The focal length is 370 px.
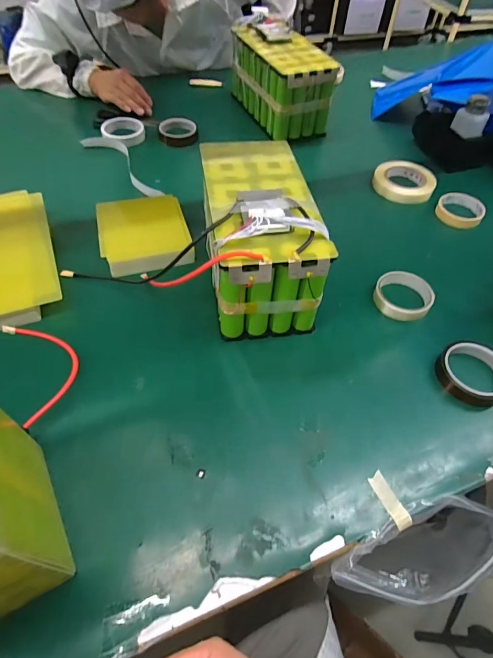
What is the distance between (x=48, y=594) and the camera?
0.34 metres

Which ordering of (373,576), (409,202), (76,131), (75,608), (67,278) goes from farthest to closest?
(76,131), (409,202), (67,278), (373,576), (75,608)

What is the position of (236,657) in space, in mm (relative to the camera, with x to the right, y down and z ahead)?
(-8, 237, 259)

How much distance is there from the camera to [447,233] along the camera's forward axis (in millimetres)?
709

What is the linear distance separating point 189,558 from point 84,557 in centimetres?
10.2

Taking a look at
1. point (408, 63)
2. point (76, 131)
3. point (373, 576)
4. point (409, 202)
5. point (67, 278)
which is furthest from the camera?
point (408, 63)

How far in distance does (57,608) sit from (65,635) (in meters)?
0.02

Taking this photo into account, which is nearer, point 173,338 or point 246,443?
point 246,443

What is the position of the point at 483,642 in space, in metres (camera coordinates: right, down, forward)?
(0.451, 0.598, 0.677)

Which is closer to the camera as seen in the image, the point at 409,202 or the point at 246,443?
the point at 246,443

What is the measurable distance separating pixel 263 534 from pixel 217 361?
22.1 centimetres

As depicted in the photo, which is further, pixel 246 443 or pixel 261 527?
pixel 246 443

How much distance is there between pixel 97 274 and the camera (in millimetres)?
612

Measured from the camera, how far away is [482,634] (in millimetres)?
681

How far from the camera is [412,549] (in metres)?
0.78

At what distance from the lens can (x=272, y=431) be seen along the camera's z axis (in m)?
0.45

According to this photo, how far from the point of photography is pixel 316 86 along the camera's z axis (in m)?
0.80

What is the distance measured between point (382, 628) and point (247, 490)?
820 millimetres

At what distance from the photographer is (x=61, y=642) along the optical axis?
31.9 centimetres

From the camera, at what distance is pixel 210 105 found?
105.9 centimetres

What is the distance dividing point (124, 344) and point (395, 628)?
0.98 meters

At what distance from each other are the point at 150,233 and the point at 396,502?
52.3 centimetres

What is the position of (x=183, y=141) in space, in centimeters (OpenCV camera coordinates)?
(-14.3, -42.4, 87.4)
